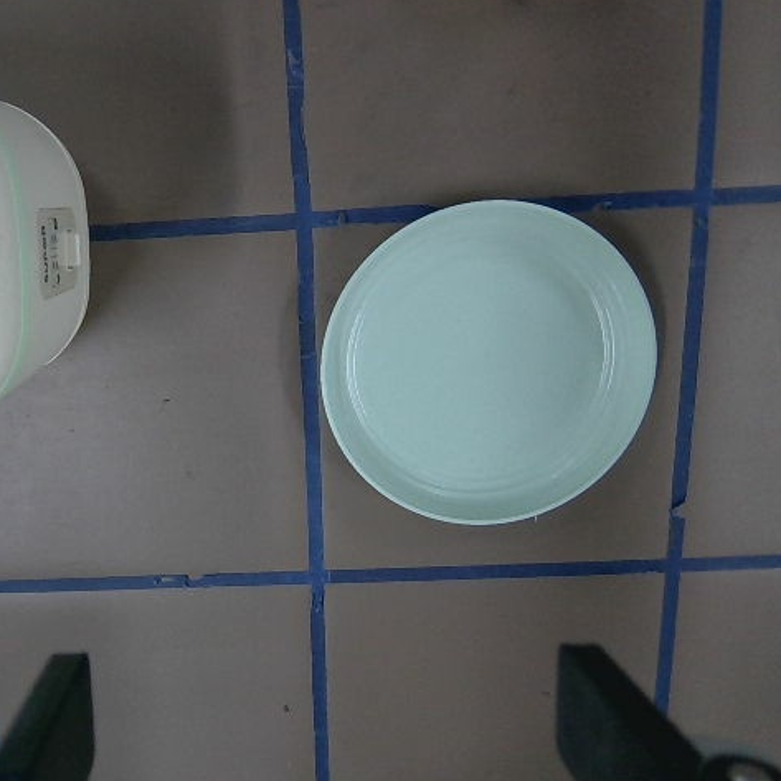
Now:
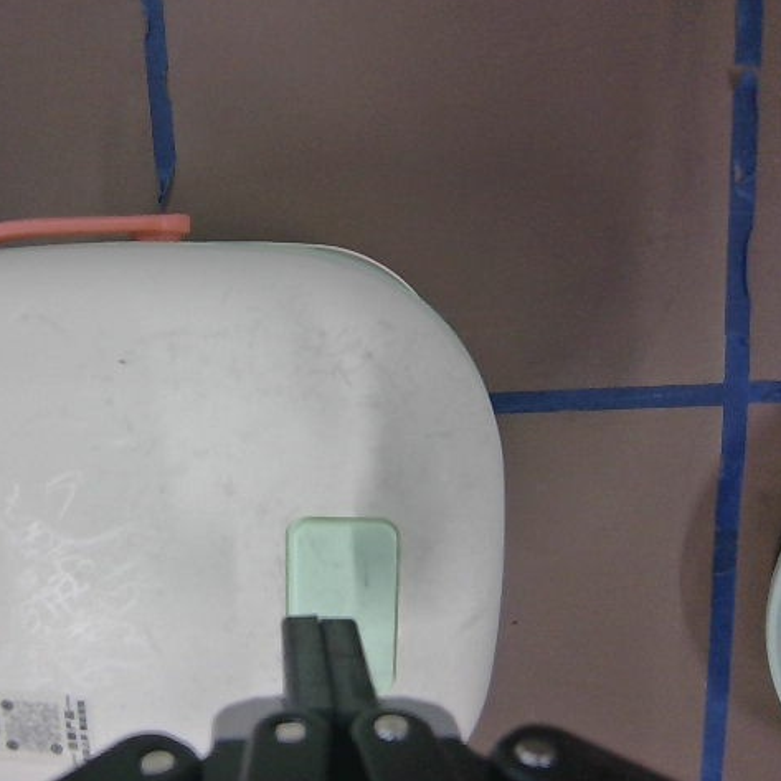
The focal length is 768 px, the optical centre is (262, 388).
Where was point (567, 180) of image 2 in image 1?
[176, 62]
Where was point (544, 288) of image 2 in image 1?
[166, 142]
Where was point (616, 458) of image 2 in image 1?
[227, 271]
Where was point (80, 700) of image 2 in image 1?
out of view
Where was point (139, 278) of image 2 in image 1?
out of view
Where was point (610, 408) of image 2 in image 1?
[219, 233]
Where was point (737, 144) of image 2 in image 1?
[288, 37]
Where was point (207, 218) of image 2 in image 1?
out of view
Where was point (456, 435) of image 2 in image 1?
out of view
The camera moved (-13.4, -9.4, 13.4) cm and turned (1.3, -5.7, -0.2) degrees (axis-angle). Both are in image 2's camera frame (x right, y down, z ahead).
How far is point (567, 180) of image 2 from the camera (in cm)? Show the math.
In image 1: (176, 62)
Lens distortion: small
With the camera's turn undone = (176, 62) rotated by (-1.3, 5.7, 0.2) degrees = (254, 84)
Parallax in x = 254 - 567 = -313 px
Pixels from centre = 254 - 262 = -8 px
Depth = (focal length * move right - pixels from centre * move ahead) / parallax = (768 * (-13.4) - (-8) * 13.4) / (-313) = (-10291.2 - (-107.2)) / (-313) = -10184 / (-313) = 32.5 cm
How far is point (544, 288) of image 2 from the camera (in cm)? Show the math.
In image 1: (166, 142)
Lens distortion: small
With the camera's turn undone = (166, 142) rotated by (-1.3, 5.7, 0.2) degrees = (244, 163)
Parallax in x = 244 - 544 = -300 px
Pixels from centre = 244 - 262 = -18 px
Depth = (focal length * move right - pixels from centre * move ahead) / parallax = (768 * (-13.4) - (-18) * 13.4) / (-300) = (-10291.2 - (-241.2)) / (-300) = -10050 / (-300) = 33.5 cm
